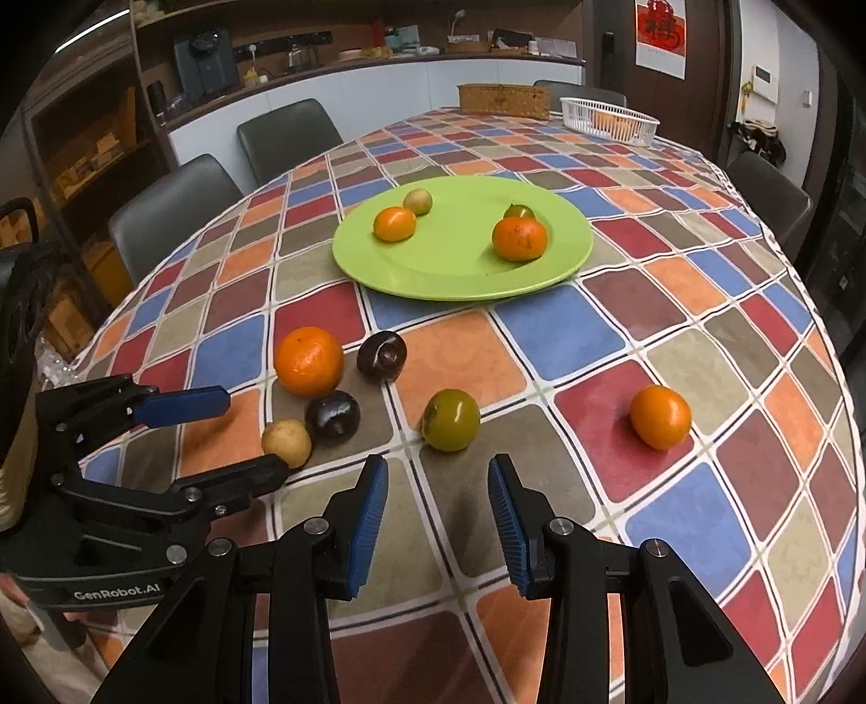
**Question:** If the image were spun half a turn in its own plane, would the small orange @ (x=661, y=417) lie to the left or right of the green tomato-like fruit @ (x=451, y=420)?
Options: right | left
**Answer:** left

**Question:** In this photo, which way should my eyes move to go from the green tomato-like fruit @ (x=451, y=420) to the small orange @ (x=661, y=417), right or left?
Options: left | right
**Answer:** right

